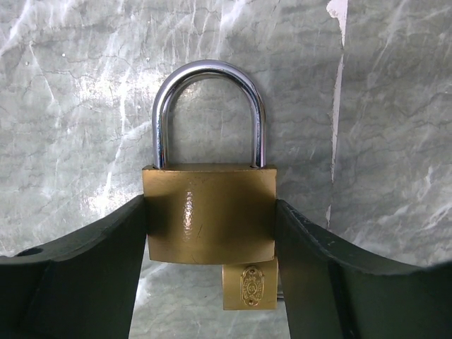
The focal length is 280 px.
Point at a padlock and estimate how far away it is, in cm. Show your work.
Location: (210, 212)
Endpoints: (209, 60), (209, 263)
Size in pixels = 263 - 60 = 203 px
Actual size ≈ 10.0 cm
Distance = focal length · actual size / size in pixels = 280 · 10.0 / 203 = 13.8 cm
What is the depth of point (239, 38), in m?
0.132
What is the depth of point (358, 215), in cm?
15.5
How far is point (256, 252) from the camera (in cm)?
14.1
